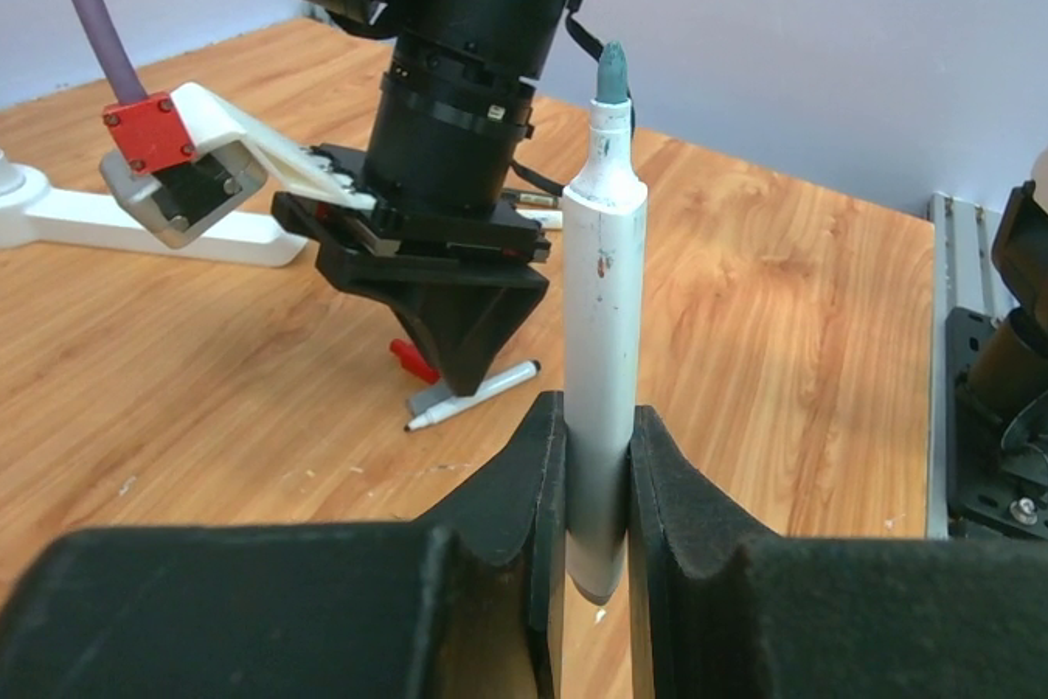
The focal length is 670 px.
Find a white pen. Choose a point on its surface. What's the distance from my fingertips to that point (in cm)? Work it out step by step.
Where the fingertips would meet: at (600, 416), depth ≈ 14.9 cm
White pen: at (520, 373), depth ≈ 37.7 cm
Forward = object depth - fingertip depth = 37.7 - 14.9 = 22.8 cm
Right of the fingertips ≈ -4.6 cm
Down from the fingertips ≈ 0.4 cm
Total distance = √(forward² + right² + down²) = √(22.8² + (-4.6)² + 0.4²) = 23.3 cm
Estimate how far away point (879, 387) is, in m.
0.429
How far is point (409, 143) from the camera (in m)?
0.251
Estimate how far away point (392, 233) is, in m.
0.239
